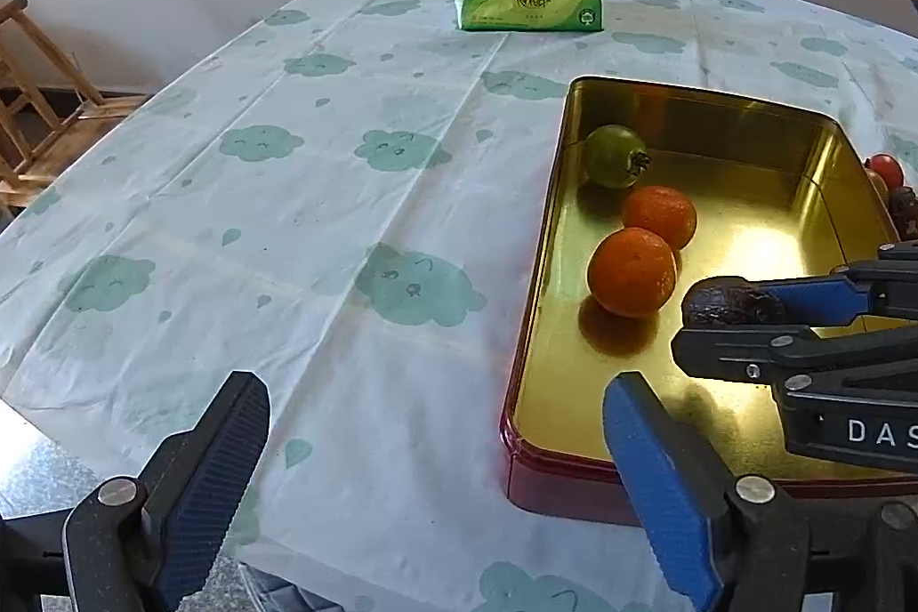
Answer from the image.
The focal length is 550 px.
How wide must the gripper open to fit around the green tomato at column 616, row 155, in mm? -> 36 millimetres
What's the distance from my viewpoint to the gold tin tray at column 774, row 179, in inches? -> 11.9 inches
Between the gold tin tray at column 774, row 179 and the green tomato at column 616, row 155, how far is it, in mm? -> 119 millimetres
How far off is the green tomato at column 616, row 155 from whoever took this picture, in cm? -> 28.5 centimetres
